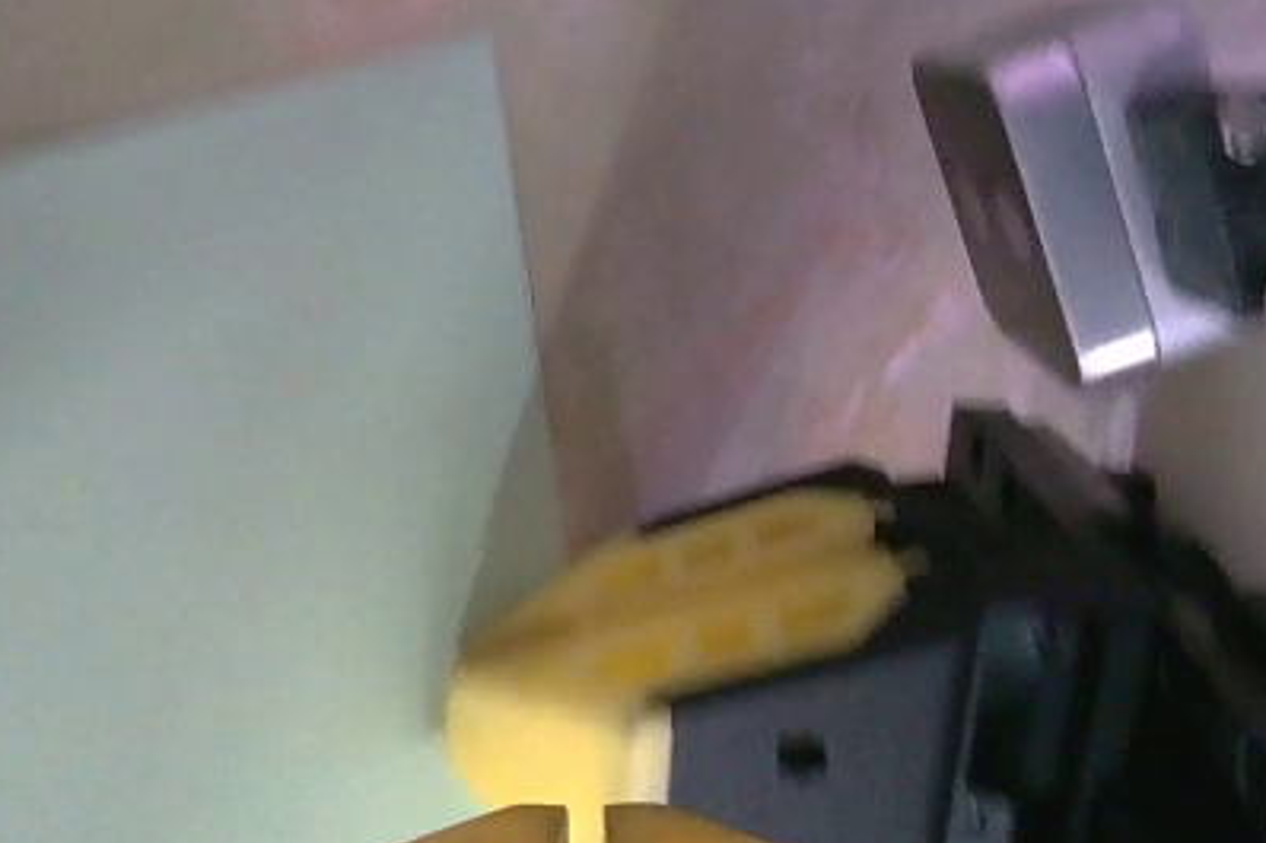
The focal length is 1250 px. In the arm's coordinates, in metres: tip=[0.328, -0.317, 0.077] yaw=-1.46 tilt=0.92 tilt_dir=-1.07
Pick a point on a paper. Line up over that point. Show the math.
Paper: pixel (125, 494)
Where the gripper would land: (131, 589)
Offset right in the picture ≈ -0.001 m
Offset up in the picture ≈ 0.011 m
Picture right, in the arm's axes = (cos(yaw), sin(yaw)) = (cos(-1.46), sin(-1.46)) = (0.111, -0.994)
Picture up, in the arm's axes = (-sin(yaw), cos(yaw)) = (0.994, 0.111)
Move = offset right * picture right + offset up * picture up = -0.001 * (0.111, -0.994) + 0.011 * (0.994, 0.111) = (0.011, 0.002) m
Target = tip + move = (0.328, -0.317) + (0.011, 0.002) = (0.339, -0.315) m
Length of the move = sqrt(0.011^2 + 0.002^2) = 0.011 m
Lined up to begin with (within 0.02 m)? 0.011 < 0.02, so yes
